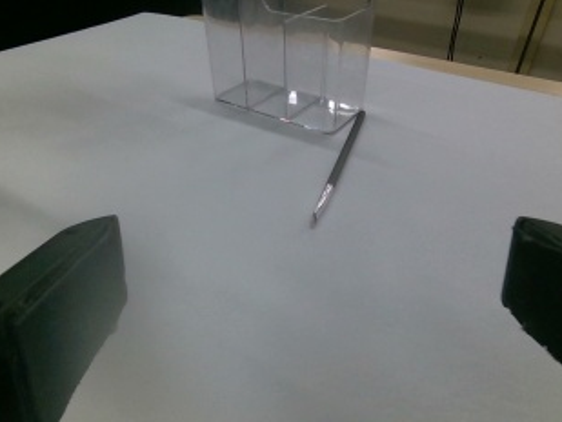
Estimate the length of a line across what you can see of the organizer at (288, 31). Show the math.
Physical size ≈ 13.2 cm
Opposite edges: (210, 59), (368, 59)
Size in the image = 368 − 210 = 158 px
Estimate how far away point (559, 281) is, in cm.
7.4
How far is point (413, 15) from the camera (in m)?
1.38
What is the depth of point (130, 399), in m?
0.15
